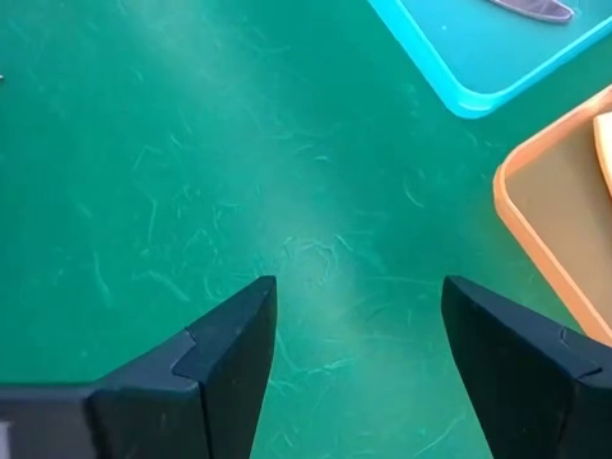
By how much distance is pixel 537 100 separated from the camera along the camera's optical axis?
254 millimetres

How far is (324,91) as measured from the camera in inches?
11.21

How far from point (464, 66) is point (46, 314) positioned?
349 mm

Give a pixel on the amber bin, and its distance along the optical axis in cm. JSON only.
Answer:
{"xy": [562, 256], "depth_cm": 24.0}

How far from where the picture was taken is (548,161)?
248mm

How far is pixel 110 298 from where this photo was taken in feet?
1.03

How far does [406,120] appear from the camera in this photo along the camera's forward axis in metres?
0.27

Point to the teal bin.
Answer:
[486,89]

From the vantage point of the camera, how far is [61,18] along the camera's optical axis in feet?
1.12

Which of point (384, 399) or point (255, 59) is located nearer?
point (384, 399)

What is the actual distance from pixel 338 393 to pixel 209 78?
23.8 centimetres

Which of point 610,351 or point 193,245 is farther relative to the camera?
point 193,245

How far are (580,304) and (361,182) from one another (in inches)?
5.91

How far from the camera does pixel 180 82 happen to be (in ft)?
1.02

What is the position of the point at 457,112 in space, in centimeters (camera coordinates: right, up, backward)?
(9.6, 7.4, -25.8)

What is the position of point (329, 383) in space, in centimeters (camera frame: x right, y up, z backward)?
(1.6, -10.1, -27.3)

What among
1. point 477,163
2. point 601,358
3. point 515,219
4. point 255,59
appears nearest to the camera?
point 601,358

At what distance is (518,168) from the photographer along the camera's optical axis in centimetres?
25.1

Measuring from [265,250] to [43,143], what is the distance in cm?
20.2
